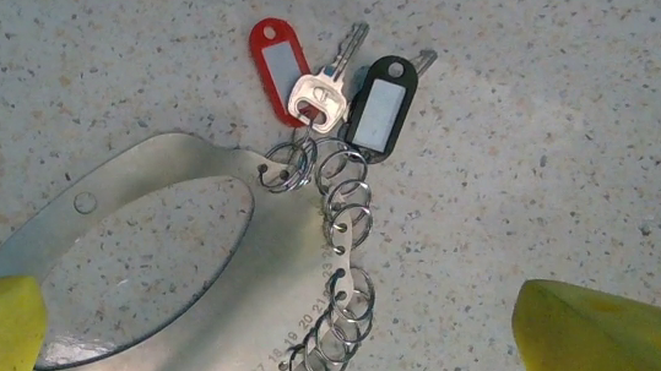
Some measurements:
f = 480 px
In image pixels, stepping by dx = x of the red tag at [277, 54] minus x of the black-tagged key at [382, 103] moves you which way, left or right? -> left
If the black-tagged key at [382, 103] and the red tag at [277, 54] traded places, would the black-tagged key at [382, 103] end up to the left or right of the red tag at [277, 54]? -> left
